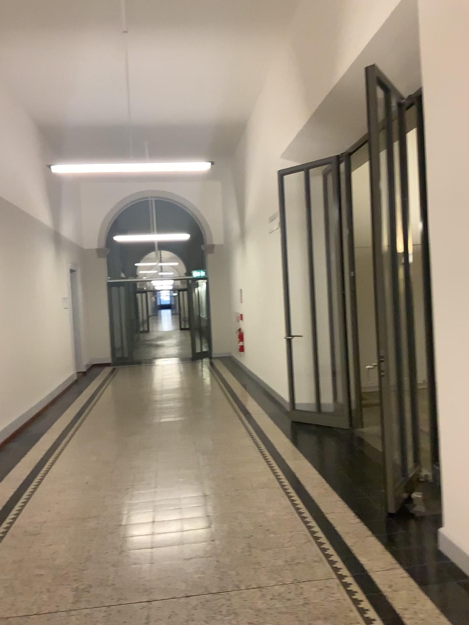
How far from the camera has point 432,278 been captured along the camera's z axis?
3.01 meters

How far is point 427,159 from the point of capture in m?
2.93

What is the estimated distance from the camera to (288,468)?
457 cm

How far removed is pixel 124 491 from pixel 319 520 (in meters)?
1.67

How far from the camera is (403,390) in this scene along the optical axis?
155 inches

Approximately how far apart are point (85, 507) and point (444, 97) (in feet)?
12.1

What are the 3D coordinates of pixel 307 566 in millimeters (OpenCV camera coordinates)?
(424, 1489, 2965)

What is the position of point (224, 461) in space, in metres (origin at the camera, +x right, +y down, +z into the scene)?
(-0.08, 1.46, 4.86)

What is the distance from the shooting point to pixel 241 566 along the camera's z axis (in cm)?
299

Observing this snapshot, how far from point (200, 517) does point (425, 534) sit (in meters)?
1.49

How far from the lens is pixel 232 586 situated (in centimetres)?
280

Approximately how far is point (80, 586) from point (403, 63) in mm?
4084

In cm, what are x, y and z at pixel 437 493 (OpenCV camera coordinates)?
(123, 113, 314)

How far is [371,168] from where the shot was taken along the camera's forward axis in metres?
3.52

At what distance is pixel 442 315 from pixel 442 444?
2.49 ft

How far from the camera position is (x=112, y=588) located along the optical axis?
112 inches

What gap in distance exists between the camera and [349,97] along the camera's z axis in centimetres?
462
